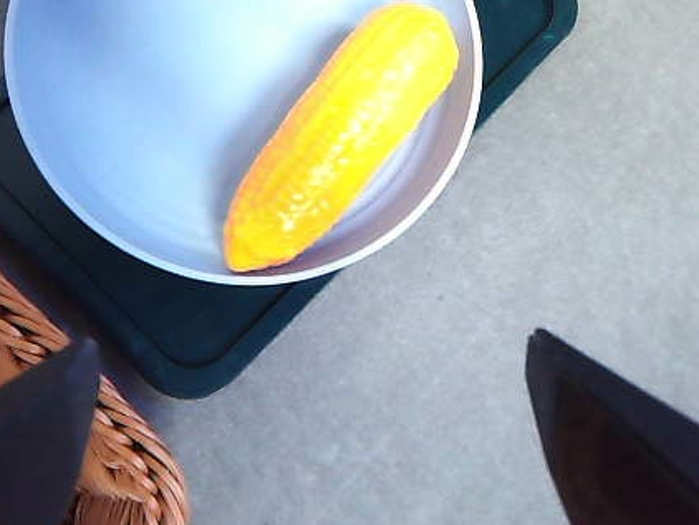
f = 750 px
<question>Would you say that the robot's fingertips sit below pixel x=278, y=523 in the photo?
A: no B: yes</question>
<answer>A</answer>
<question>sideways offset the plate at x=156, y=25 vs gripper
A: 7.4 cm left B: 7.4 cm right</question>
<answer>A</answer>
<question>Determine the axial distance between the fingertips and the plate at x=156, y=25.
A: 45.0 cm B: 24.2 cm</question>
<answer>B</answer>
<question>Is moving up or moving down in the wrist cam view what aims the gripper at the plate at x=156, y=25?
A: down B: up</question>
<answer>B</answer>
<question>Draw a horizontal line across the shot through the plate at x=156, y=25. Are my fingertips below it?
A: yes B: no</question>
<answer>A</answer>
